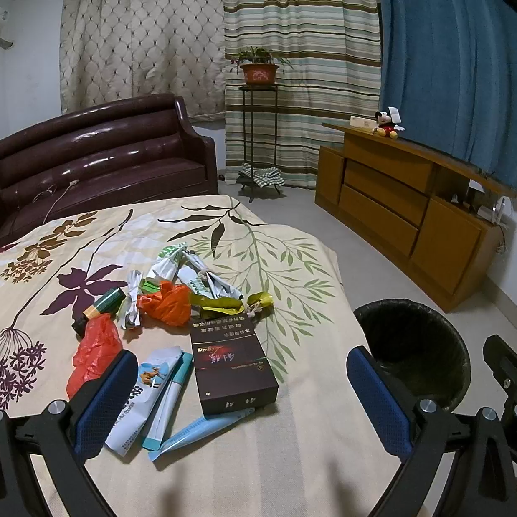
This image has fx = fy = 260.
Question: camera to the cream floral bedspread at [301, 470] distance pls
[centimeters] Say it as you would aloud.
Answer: fourteen centimetres

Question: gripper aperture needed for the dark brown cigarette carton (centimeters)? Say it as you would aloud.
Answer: five centimetres

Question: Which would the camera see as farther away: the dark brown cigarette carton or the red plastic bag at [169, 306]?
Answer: the red plastic bag

